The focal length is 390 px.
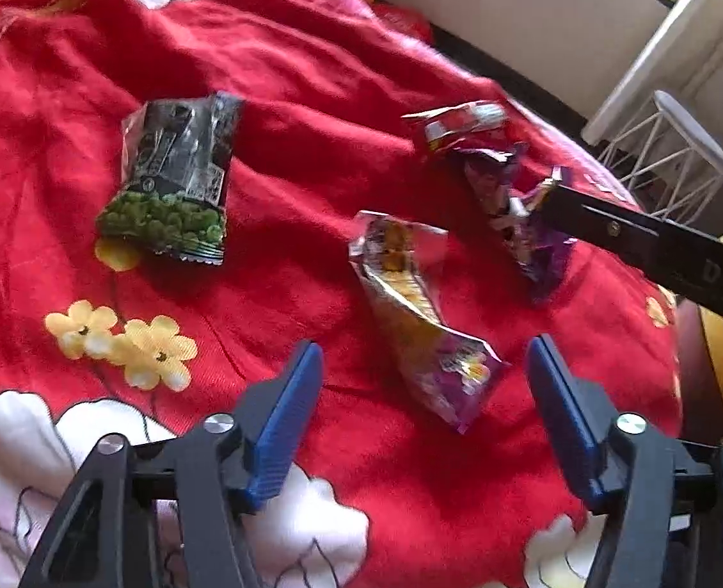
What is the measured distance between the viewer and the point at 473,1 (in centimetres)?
111.3

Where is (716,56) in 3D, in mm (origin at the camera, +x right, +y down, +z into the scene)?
(1055, -701, 653)

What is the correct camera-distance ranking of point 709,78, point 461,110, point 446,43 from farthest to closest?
point 446,43 → point 709,78 → point 461,110

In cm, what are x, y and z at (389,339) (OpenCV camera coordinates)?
(0.9, 1.6, 13.6)

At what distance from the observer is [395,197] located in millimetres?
173

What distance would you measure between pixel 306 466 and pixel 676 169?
1260 millimetres

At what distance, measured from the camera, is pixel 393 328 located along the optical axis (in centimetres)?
13.2

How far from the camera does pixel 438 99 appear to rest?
0.210 meters

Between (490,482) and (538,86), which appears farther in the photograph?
(538,86)

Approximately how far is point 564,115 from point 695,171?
23.39 inches

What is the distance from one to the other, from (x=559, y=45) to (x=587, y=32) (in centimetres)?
11.8

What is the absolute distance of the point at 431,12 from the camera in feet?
4.049

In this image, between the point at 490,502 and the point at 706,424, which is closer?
the point at 490,502

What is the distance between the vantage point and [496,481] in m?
0.120

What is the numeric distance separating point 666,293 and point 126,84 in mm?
351

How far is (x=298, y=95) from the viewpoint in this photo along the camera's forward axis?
183 mm

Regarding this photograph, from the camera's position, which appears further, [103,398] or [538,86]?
[538,86]

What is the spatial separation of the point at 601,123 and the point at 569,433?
3.996 feet

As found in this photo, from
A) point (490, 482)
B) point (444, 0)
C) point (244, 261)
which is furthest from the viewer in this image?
point (444, 0)

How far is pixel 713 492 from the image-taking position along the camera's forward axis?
0.156 feet

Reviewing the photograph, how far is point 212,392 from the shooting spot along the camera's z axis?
0.380 feet

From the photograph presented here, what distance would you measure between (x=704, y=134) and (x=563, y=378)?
1085mm

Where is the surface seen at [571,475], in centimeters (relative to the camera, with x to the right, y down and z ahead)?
(4.3, 4.1, 7.0)
